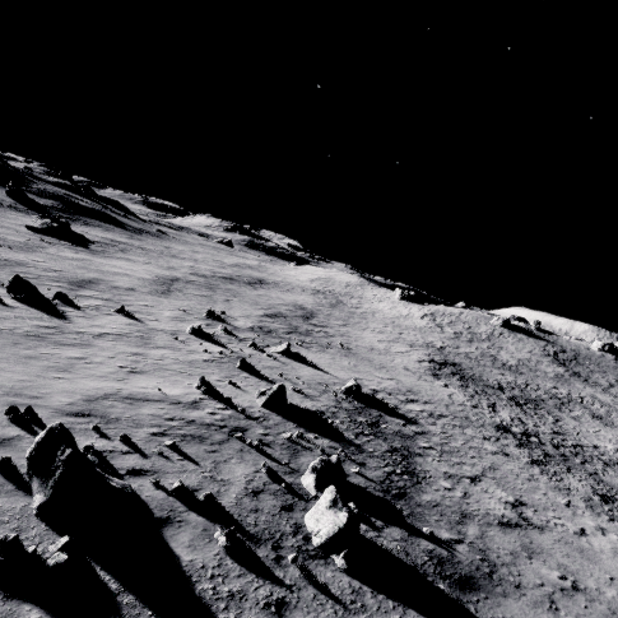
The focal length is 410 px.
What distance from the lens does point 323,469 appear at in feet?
43.2

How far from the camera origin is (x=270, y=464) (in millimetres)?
13503

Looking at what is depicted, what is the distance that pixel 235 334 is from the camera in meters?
32.7

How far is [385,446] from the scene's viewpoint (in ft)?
63.2

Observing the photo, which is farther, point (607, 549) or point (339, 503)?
point (607, 549)

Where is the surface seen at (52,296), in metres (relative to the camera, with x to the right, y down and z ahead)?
(-16.90, -0.73, 26.81)

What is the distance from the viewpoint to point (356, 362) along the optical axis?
3638cm

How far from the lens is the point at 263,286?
74323mm

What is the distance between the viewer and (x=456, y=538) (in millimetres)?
12924

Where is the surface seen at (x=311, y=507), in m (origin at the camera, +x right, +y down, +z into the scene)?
(0.07, 5.84, 11.58)

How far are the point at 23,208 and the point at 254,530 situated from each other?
88301 mm

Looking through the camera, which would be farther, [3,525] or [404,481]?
[404,481]

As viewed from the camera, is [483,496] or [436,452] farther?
[436,452]

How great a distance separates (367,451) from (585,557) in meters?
8.78

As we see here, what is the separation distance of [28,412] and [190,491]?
4935 millimetres

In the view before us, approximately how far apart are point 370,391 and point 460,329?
5172 cm

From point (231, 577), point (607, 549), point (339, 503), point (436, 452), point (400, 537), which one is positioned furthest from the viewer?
point (436, 452)

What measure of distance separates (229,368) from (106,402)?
9966 mm

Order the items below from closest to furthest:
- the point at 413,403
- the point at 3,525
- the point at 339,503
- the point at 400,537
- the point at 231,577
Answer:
the point at 3,525, the point at 231,577, the point at 339,503, the point at 400,537, the point at 413,403

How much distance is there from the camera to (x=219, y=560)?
316 inches

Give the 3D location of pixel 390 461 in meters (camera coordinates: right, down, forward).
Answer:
(3.56, 6.78, 17.57)

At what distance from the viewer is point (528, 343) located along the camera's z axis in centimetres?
7335

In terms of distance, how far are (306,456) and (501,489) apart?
33.2 ft
